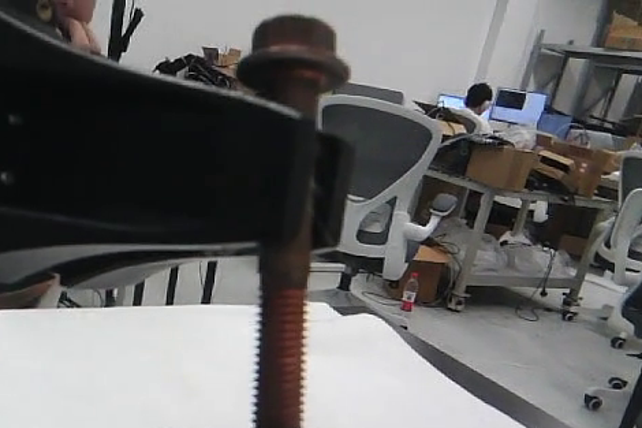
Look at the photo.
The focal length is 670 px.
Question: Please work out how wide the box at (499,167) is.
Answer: approx. 0.20 m

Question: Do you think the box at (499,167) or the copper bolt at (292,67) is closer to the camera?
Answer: the copper bolt

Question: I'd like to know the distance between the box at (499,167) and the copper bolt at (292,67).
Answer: approx. 3.64 m

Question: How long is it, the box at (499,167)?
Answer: approx. 0.30 m

